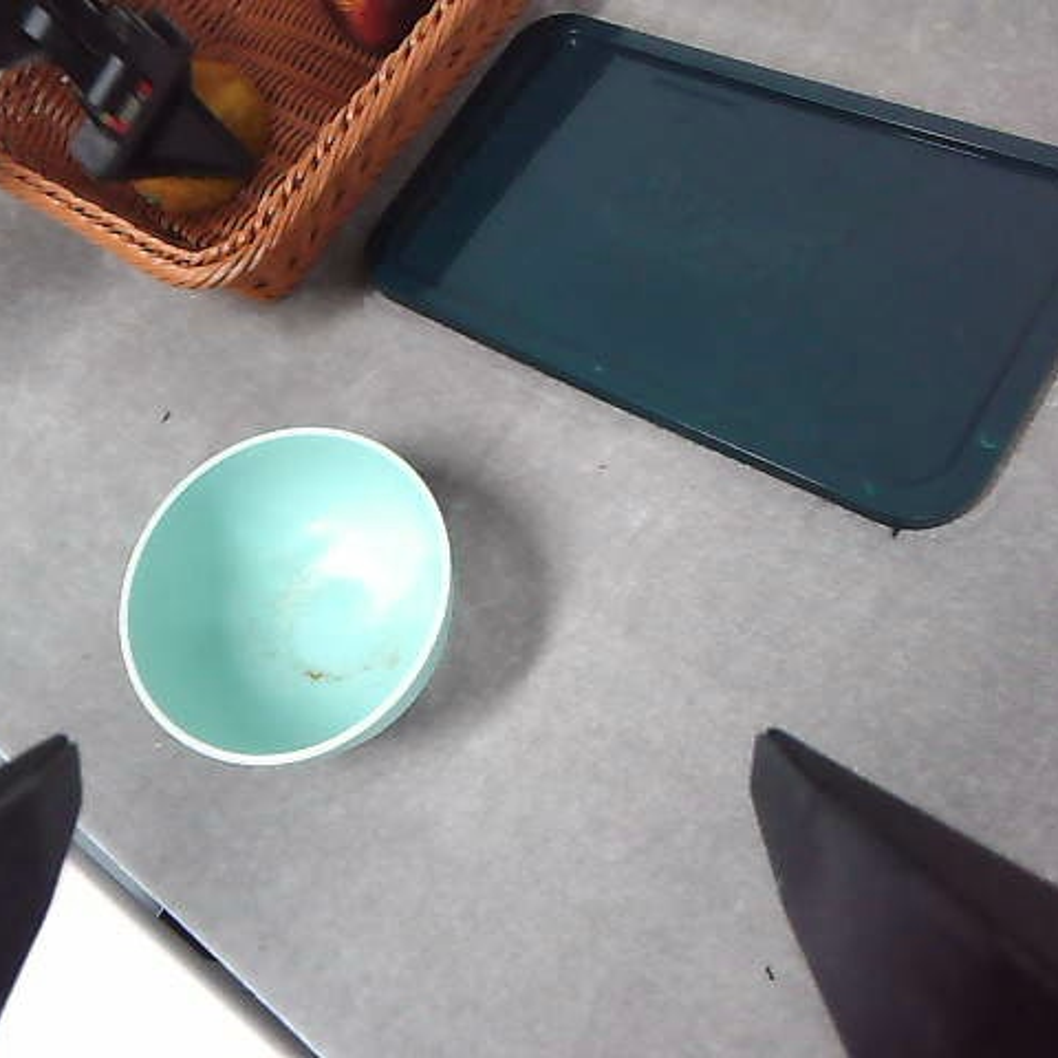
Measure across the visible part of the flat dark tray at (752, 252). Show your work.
Actual size ~ 27.1 cm
Edge pixels: (461, 108), (1056, 370)
Apparent size = sqrt((1056 - 461)**2 + (370 - 108)**2) = 650 px
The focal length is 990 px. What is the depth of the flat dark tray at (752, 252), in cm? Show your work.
Depth = focal length * actual size / apparent size = 990 * 27.1 / 650 = 41.3 cm
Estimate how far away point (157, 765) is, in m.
0.386
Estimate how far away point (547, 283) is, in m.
0.416
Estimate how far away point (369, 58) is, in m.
0.485
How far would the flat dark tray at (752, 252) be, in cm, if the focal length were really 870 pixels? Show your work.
Depth = focal length * actual size / apparent size = 870 * 27.1 / 650 = 36.3 cm
